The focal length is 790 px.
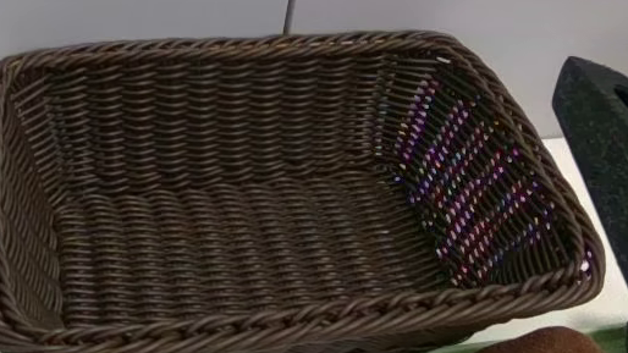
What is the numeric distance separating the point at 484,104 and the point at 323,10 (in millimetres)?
110

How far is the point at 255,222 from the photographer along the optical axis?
1.638 ft

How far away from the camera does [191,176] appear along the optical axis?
50.7cm

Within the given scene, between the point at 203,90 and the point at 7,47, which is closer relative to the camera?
the point at 7,47

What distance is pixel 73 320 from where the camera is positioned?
0.426 metres

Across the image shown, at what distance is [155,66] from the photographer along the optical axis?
1.476 ft

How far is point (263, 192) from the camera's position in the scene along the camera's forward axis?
51.8 cm

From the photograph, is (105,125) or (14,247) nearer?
(14,247)

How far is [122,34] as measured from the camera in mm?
445

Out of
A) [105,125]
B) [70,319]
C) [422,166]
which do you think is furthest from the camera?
[422,166]

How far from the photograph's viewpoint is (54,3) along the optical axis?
16.41 inches

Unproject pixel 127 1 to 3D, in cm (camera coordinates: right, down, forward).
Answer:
(-10.5, -9.9, 43.0)

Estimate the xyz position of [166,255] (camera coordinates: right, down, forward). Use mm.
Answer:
(-89, 47, 469)

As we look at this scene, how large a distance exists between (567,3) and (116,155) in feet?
1.004

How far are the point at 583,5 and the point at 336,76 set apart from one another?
173 mm

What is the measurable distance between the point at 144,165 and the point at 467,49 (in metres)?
0.214

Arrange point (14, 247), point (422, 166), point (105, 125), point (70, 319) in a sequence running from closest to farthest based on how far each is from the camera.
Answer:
point (14, 247) < point (70, 319) < point (105, 125) < point (422, 166)

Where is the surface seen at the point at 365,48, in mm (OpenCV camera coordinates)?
(30, -79, 487)

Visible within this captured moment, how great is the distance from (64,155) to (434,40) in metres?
0.240

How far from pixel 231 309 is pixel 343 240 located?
9.0 centimetres

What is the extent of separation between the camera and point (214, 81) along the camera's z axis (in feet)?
1.535

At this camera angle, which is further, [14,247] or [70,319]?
[70,319]

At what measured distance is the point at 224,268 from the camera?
0.470 metres
